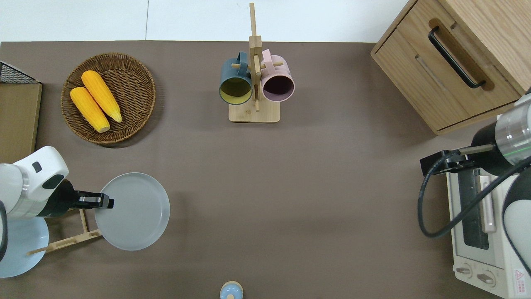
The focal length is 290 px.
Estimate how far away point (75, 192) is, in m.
0.546
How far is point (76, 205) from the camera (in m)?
0.566
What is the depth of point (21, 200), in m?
0.446
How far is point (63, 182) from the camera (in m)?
0.532
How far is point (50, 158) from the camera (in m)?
0.479
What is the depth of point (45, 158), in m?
0.479
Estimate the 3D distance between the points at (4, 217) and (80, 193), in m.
0.155
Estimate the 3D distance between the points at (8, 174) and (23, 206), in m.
0.054
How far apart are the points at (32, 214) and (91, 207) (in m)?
0.123
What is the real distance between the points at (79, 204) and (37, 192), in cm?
11.4
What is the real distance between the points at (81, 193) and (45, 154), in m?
0.109
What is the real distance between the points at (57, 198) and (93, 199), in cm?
6.4
